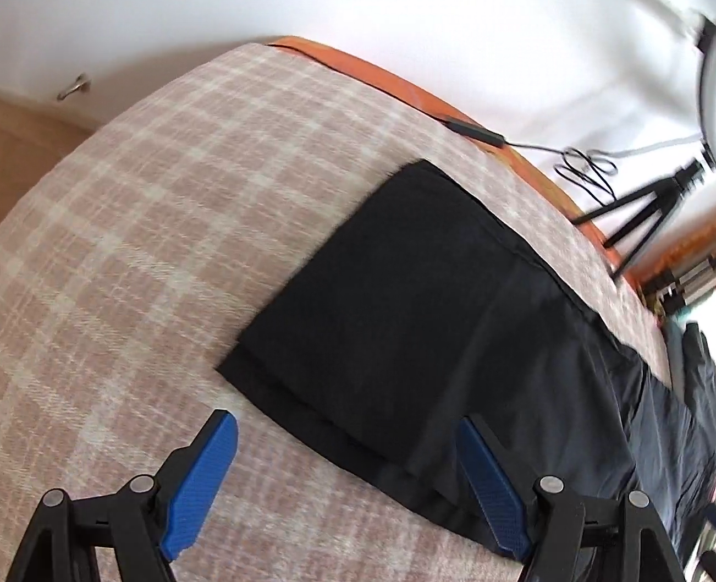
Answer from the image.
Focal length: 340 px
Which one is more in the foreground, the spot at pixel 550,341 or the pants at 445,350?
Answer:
pants at 445,350
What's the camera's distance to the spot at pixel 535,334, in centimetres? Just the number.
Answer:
20.0
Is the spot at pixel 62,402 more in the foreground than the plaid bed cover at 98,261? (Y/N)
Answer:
Y.
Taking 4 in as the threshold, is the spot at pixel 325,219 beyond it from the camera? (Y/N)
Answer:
Y.
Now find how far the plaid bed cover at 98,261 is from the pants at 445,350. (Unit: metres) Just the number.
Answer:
0.182
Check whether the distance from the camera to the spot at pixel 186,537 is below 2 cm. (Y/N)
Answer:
N.
